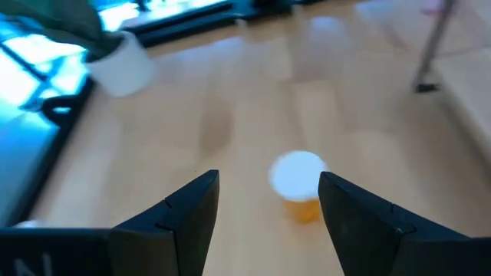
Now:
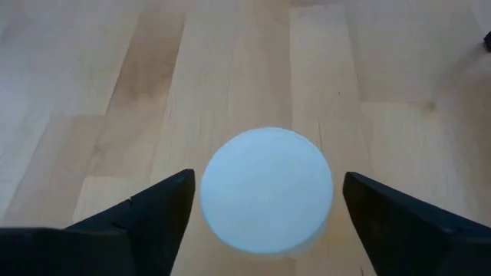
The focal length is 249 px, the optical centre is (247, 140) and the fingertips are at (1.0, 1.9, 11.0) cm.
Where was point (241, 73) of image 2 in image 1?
[272, 128]
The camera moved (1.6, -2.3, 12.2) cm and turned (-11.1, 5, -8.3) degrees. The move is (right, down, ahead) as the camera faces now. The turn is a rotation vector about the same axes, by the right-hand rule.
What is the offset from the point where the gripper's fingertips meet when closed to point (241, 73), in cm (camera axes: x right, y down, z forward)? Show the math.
Same point in image 1: (272, 128)
Lens distortion: small
With the camera's turn undone = (272, 128) rotated by (11.1, -5, 8.3) degrees = (256, 81)
Parallax in x = 256 - 241 = 15 px
Pixels from centre = 256 - 247 = 9 px
Depth = (focal length * move right - pixels from centre * move ahead) / parallax = (249 * 1.6 - 9 * 12.2) / 15 = (398.4 - 109.8) / 15 = 288.6 / 15 = 19.2 cm
Right of the camera = (x - centre x) * depth / focal length = (241 - 247) * 19.2 / 249 = -0.5 cm
Down from the camera = (y - centre y) * depth / focal length = (73 - 140) * 19.2 / 249 = -5.2 cm
Offset = (right, down, depth) - fingertips = (-0.5, -5.2, 19.2) - (1.0, 1.9, 11.0) = (-1.5, -7.1, 8.2) cm
Would closing now pinch that exact spot? no
